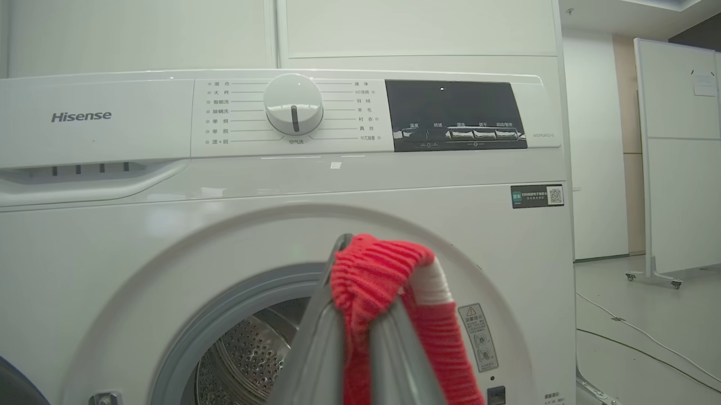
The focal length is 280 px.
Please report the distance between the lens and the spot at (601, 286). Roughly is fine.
228 cm.
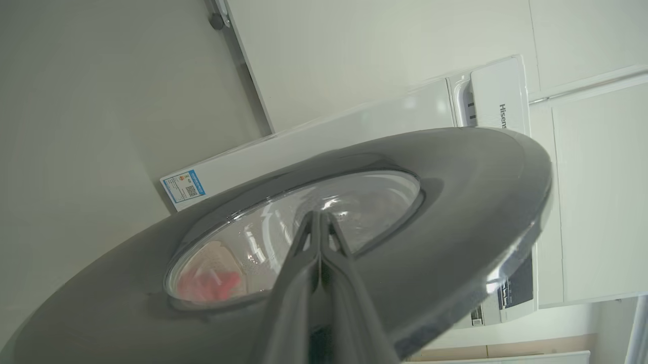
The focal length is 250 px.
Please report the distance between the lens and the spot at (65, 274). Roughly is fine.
41 cm.
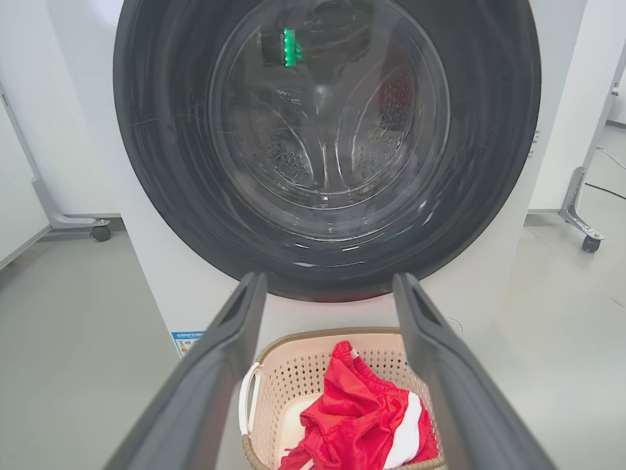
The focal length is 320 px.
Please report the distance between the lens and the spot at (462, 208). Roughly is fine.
40 cm.
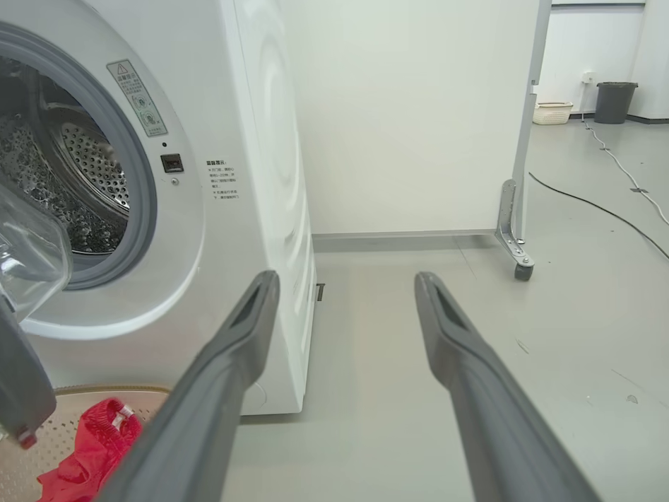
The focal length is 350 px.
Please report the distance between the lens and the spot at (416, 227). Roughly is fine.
104 cm.
